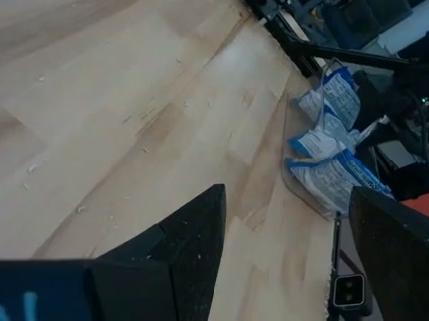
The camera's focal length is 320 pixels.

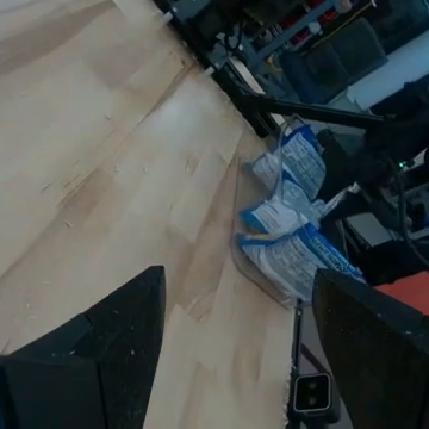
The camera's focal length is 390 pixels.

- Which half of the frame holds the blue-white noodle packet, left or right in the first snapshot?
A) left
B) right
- B)
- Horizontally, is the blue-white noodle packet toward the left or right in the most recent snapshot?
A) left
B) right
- B)
